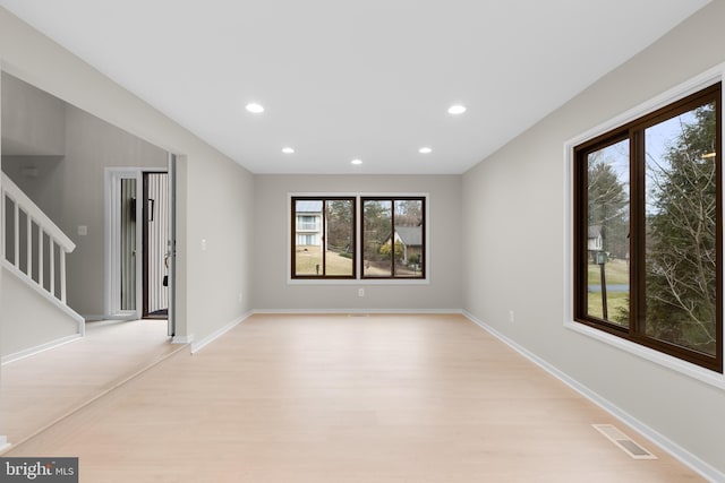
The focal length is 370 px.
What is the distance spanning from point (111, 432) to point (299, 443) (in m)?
1.26

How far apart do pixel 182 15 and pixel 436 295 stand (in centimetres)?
546

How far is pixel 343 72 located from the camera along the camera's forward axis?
2.70 m

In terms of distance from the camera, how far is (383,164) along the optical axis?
5.71 m

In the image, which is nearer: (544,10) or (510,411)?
(544,10)

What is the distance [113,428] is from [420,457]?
204 cm

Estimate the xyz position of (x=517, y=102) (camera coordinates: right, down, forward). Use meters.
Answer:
(1.37, -1.23, 3.25)

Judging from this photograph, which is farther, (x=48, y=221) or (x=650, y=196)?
(x=48, y=221)

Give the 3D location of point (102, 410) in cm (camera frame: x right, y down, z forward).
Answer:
(-189, 123, 267)

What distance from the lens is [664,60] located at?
2.23 m

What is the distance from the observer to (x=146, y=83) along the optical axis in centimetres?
289

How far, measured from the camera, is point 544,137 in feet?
12.0

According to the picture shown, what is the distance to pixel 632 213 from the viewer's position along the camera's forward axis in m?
2.61

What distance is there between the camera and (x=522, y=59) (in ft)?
8.21

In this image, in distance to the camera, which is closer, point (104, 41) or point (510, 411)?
point (104, 41)

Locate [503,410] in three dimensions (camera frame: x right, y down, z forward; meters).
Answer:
(1.05, 1.26, 2.74)

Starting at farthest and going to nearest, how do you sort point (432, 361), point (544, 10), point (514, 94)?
point (432, 361) → point (514, 94) → point (544, 10)

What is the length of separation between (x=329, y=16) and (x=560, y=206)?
2.59 m

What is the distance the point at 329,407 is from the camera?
2.77 metres

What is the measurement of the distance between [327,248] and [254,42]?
4.53 m

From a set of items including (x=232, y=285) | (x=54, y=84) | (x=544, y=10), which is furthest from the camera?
(x=232, y=285)

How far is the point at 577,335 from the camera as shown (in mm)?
3131

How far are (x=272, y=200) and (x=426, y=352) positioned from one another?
380 cm
